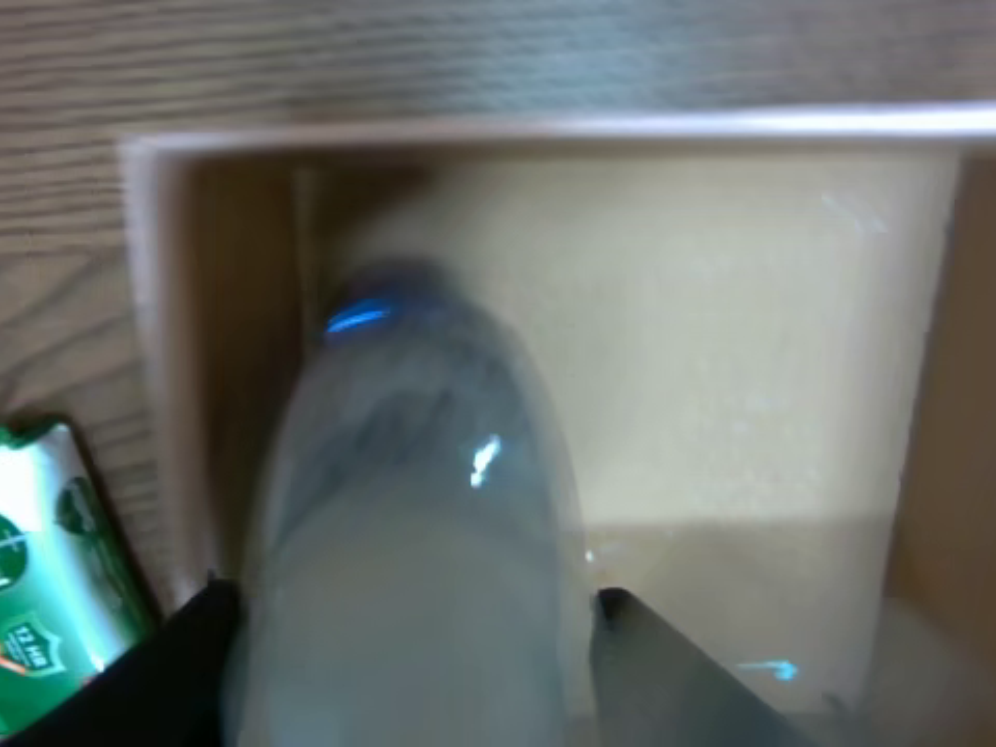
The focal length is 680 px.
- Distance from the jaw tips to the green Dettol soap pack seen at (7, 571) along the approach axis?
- 7 centimeters from the fingertips.
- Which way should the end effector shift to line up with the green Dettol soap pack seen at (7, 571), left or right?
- Left, I think.
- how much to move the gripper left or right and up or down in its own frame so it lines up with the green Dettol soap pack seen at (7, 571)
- Move 12 centimeters left and 6 centimeters down.
